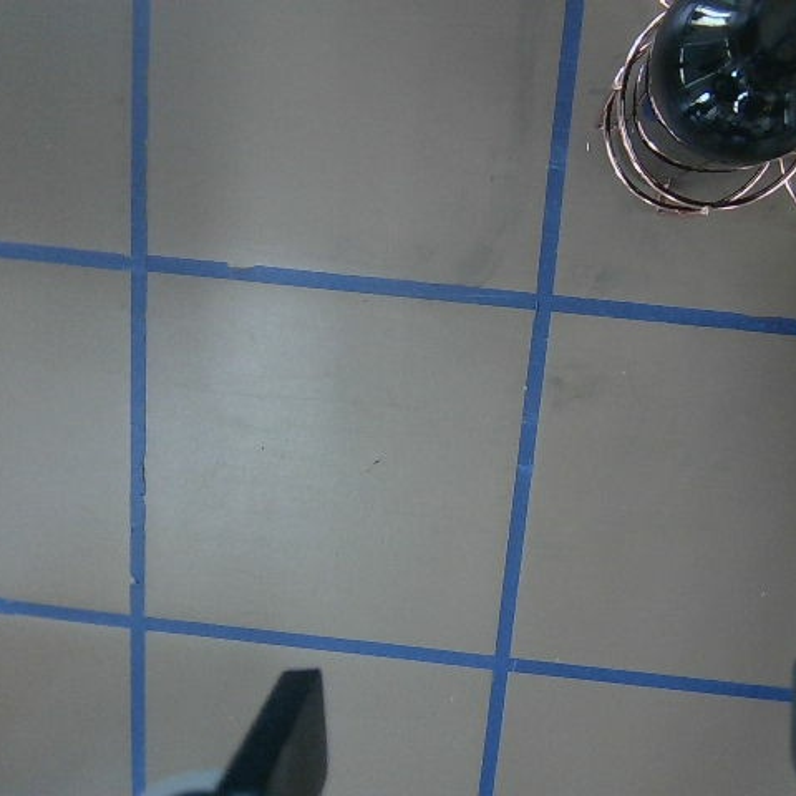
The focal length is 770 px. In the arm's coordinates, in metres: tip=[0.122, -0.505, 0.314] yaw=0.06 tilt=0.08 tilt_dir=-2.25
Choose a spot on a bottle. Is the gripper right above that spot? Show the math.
Bottle: at (748, 75)
Spot straight below the gripper: (545, 414)
Offset right in the image: about 0.068 m
Offset up in the image: about 0.148 m
Image right, in the arm's axes = (cos(yaw), sin(yaw)) = (cos(0.06), sin(0.06)) = (0.998, 0.060)
Image up, in the arm's axes = (-sin(yaw), cos(yaw)) = (-0.060, 0.998)
Move = offset right * image right + offset up * image up = 0.068 * (0.998, 0.060) + 0.148 * (-0.060, 0.998) = (0.059, 0.152) m
Goal = tip + move = (0.122, -0.505) + (0.059, 0.152) = (0.181, -0.353) m
Distance to move = sqrt(0.059^2 + 0.152^2) = 0.163 m
Lined up (within 0.02 m)? 0.163 >= 0.02, so no
